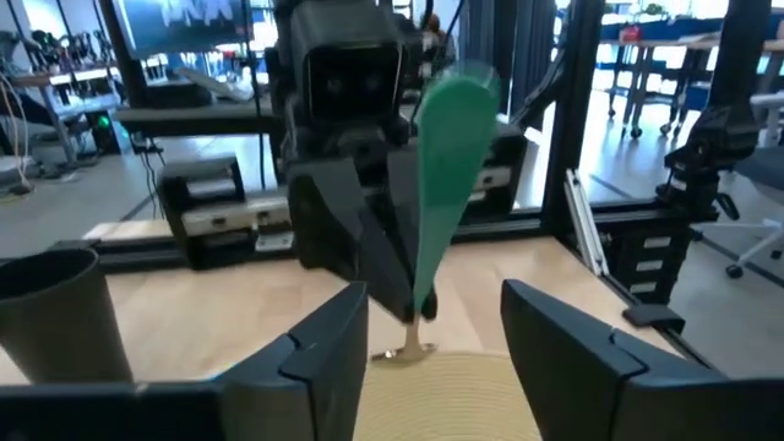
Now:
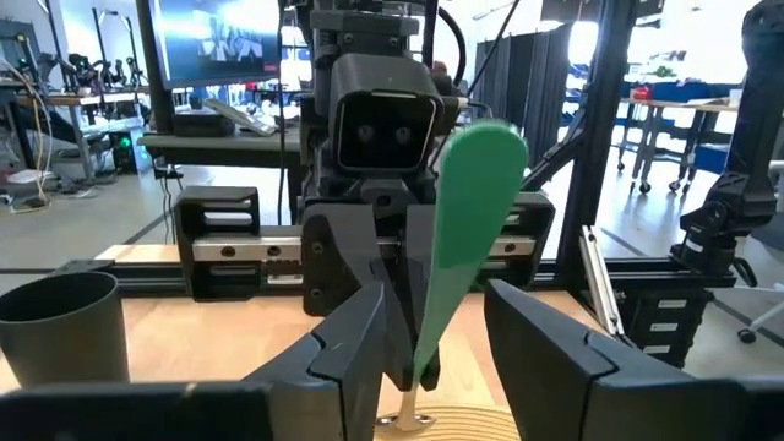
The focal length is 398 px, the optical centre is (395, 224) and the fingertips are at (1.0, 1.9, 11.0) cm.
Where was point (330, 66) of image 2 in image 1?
[288, 15]
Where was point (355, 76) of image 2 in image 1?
[317, 28]
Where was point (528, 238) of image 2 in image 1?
[503, 168]
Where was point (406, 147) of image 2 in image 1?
[376, 96]
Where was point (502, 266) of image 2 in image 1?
[482, 198]
